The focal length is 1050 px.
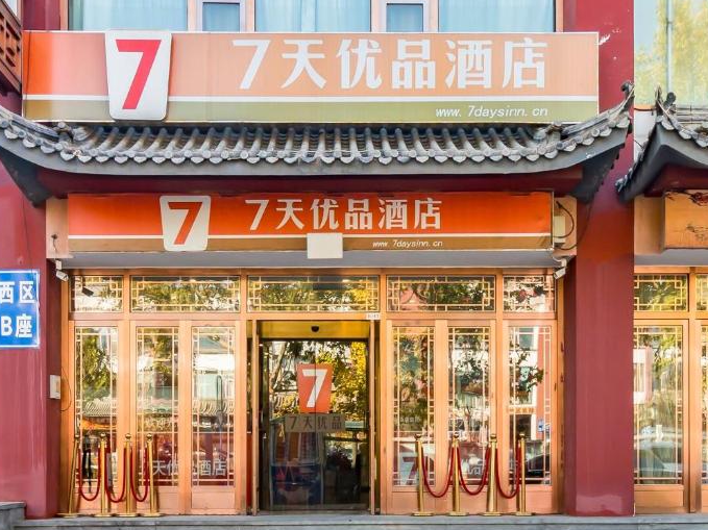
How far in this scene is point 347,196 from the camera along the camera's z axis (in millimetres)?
11475

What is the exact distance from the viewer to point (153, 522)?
11.3 m

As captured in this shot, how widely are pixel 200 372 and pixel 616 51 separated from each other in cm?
611

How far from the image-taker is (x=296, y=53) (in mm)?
11752

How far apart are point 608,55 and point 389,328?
404 centimetres

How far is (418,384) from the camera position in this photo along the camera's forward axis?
12.6 metres

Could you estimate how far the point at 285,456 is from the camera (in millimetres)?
12747

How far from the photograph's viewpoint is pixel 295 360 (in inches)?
503

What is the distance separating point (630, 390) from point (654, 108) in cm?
329

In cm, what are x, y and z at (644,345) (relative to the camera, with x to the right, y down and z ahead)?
(348, 96, 1283)

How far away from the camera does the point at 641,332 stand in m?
12.8

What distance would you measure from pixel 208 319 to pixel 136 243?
153cm

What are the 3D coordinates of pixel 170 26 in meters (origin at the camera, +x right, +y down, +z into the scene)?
(-2.17, -2.83, 12.21)

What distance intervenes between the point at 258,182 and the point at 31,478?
416 cm

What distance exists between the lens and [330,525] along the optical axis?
11.3 m

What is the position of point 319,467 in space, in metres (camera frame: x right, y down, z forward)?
(-0.42, 2.46, 12.79)

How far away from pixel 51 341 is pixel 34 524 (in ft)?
6.72

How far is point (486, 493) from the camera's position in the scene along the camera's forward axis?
486 inches
